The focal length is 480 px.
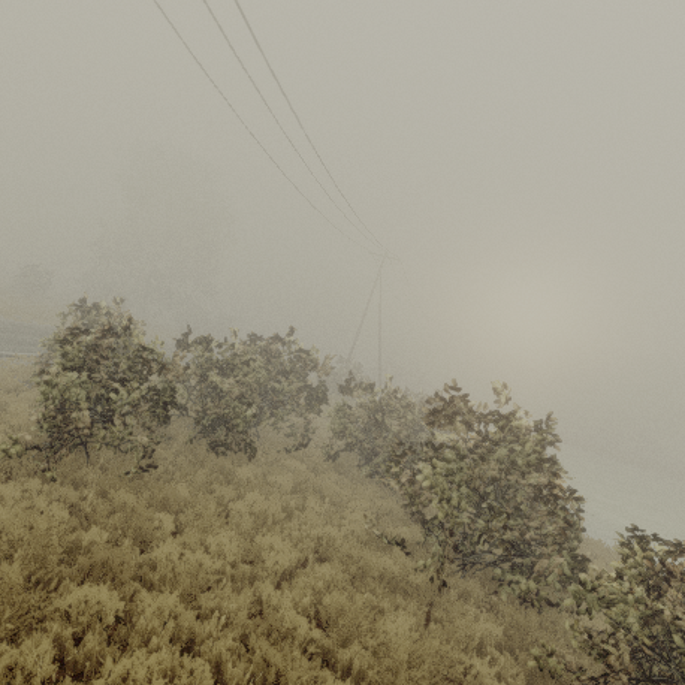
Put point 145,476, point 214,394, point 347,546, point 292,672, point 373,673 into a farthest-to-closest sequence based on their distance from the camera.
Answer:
point 214,394 → point 145,476 → point 347,546 → point 373,673 → point 292,672

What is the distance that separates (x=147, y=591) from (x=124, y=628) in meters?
0.50

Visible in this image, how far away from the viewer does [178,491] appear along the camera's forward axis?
8.46 m

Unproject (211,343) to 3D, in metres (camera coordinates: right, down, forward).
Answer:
(-3.53, 0.03, 12.47)

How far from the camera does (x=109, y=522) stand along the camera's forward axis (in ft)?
23.1

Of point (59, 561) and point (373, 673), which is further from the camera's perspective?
point (59, 561)

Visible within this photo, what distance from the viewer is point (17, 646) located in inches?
186

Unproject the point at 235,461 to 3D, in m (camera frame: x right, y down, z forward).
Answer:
(-2.47, 2.70, 10.74)

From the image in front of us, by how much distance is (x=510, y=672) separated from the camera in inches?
274

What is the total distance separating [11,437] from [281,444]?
25.0ft

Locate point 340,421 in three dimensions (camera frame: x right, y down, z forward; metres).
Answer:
(-0.13, 2.25, 13.85)

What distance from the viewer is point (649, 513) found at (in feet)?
95.4

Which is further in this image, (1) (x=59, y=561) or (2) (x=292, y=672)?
(1) (x=59, y=561)

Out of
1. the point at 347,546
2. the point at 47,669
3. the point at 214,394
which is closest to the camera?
the point at 47,669

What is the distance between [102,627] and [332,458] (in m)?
10.3

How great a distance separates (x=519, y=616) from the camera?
26.0 ft

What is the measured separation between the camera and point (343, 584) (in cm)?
765

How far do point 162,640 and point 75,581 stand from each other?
1.28m

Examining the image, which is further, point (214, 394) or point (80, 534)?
point (214, 394)

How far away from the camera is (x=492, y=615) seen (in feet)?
27.4
